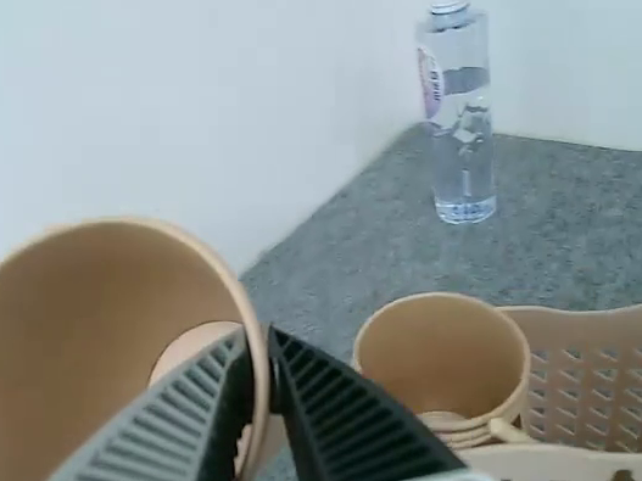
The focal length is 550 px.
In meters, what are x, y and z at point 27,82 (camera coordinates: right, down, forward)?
(-0.213, -0.115, 0.398)

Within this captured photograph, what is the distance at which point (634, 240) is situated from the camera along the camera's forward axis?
19.68 inches

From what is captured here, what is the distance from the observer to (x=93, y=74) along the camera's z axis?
17.02 inches

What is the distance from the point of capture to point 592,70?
1.945 ft

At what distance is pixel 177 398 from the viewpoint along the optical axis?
100 millimetres

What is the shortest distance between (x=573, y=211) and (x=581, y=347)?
317 millimetres

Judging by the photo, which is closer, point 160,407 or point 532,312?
point 160,407

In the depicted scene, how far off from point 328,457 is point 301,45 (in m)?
0.553

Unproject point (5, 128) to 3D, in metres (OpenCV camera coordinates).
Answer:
(-0.227, -0.081, 0.394)

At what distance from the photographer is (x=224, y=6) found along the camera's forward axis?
505mm

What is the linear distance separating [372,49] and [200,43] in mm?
250

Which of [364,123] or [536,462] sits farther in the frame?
[364,123]

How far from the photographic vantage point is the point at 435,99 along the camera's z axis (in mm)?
502

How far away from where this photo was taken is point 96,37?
0.428 metres

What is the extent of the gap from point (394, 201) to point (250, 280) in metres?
0.193

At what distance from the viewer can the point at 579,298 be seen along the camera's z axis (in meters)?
0.462

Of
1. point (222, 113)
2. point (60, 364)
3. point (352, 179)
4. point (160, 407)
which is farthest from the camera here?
point (352, 179)

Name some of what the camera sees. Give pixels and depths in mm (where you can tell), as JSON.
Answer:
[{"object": "cup", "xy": [60, 352]}, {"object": "basket", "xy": [608, 437], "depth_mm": 305}]
